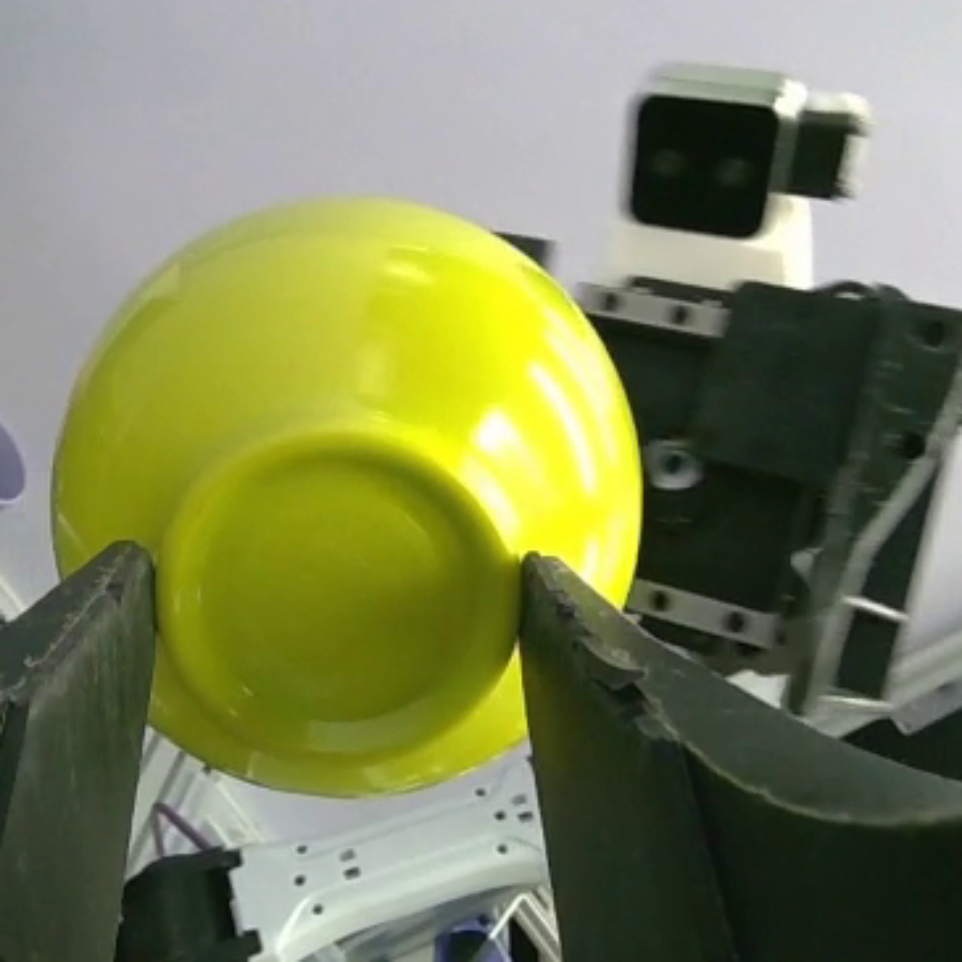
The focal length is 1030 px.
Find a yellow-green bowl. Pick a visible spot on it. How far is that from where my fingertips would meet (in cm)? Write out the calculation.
Where the fingertips would meet: at (343, 567), depth ≈ 14.9 cm
Yellow-green bowl: at (349, 409), depth ≈ 14.4 cm
Forward = object depth - fingertip depth = 14.4 - 14.9 = -0.5 cm
Right of the fingertips ≈ 0.1 cm
Down from the fingertips ≈ -2.3 cm
Total distance = sqrt(forward^2 + right^2 + down^2) = sqrt((-0.5)^2 + 0.1^2 + (-2.3)^2) = 2.4 cm
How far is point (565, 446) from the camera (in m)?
0.164
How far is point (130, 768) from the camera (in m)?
0.124
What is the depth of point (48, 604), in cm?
11.4
